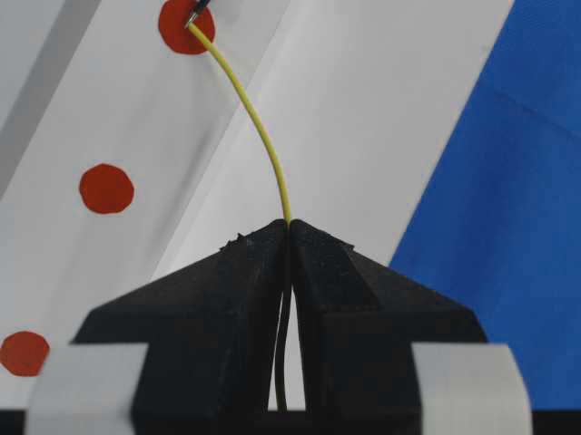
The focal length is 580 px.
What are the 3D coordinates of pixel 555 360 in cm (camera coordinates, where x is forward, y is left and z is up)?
(26.2, -12.5, -6.7)

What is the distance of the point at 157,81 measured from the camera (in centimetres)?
18.4

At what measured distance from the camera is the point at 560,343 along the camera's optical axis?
26.2cm

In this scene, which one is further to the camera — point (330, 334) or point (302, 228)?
point (302, 228)

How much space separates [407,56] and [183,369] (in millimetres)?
190

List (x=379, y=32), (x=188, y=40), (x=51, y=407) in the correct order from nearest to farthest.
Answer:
(x=51, y=407), (x=188, y=40), (x=379, y=32)

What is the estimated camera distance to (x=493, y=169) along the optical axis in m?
0.24

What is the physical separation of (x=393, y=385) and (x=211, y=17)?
14.8 centimetres

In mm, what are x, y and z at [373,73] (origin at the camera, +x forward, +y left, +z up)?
(225, -36, 55)

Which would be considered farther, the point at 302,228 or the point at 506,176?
the point at 506,176

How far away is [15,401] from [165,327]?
14.6 centimetres

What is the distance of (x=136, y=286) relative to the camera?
0.633 feet

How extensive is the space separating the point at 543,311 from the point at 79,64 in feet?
0.71

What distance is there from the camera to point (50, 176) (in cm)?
18.2

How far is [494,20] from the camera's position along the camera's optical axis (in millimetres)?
234

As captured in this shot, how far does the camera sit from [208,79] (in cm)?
18.7

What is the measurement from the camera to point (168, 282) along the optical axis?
0.10 metres
